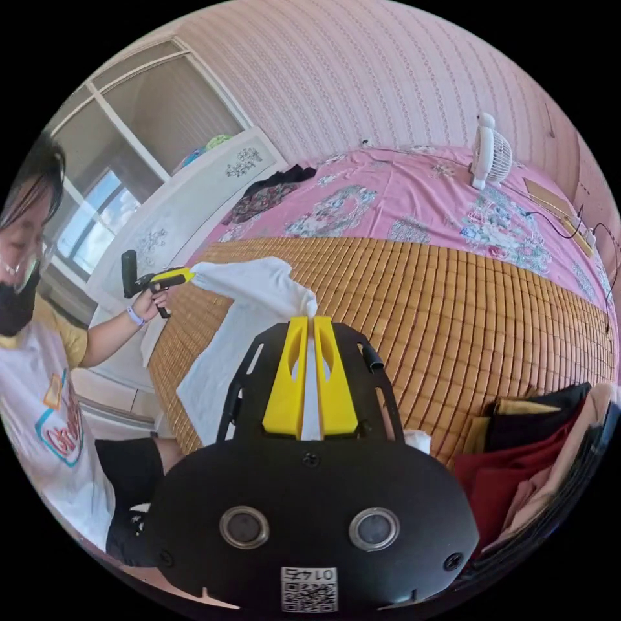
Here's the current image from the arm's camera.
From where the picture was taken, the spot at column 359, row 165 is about 92.7 cm away.
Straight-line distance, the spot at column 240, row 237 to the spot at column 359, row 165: 91.2 cm.
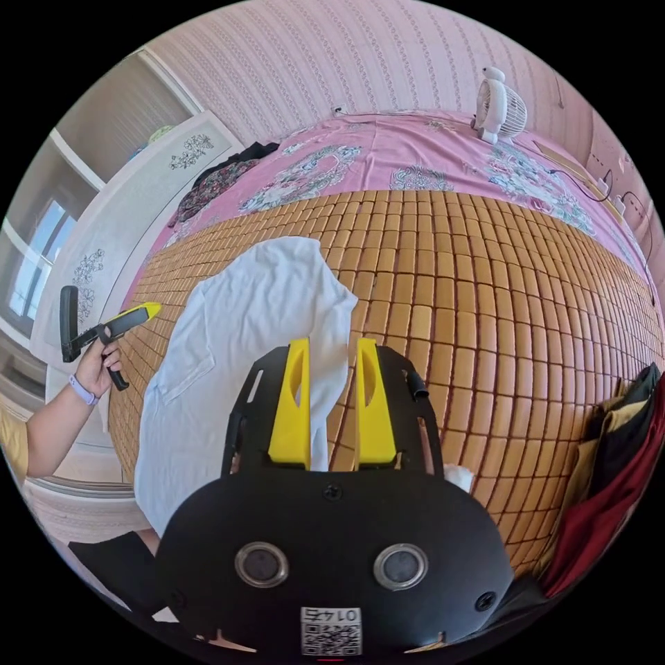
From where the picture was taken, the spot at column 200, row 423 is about 26.6 cm away.
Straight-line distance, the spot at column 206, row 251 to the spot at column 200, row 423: 49.1 cm.
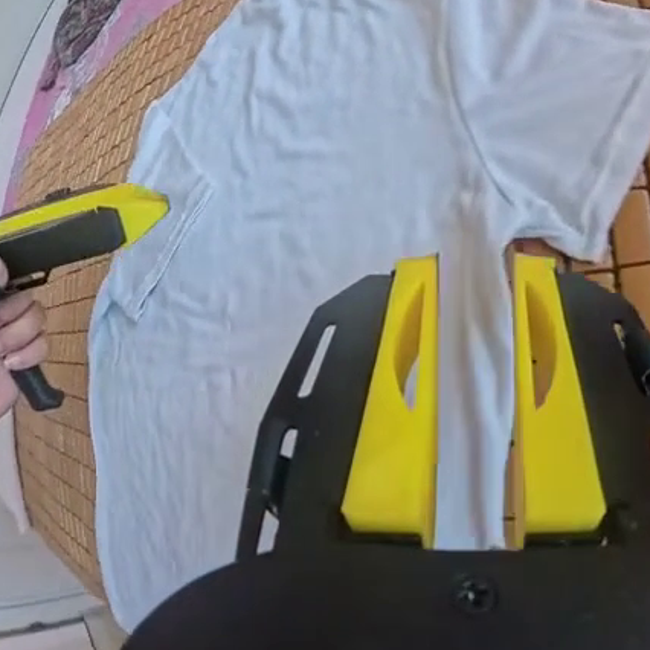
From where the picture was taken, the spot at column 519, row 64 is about 23.0 cm away.
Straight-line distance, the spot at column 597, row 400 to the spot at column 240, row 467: 33.6 cm.
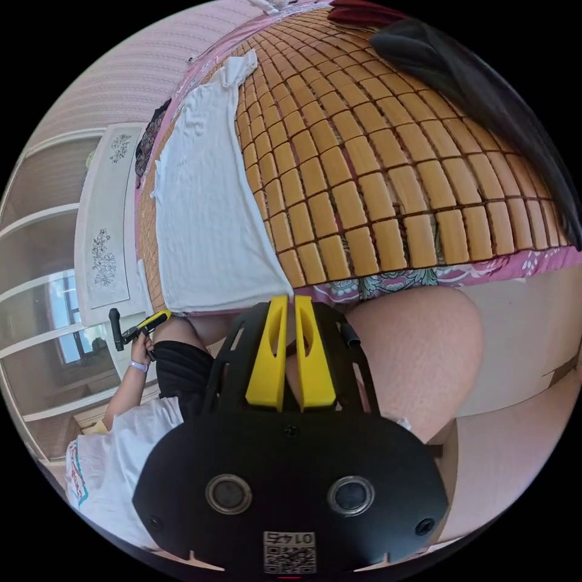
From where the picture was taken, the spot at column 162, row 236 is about 46.9 cm away.
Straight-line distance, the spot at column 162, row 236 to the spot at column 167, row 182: 19.6 cm.
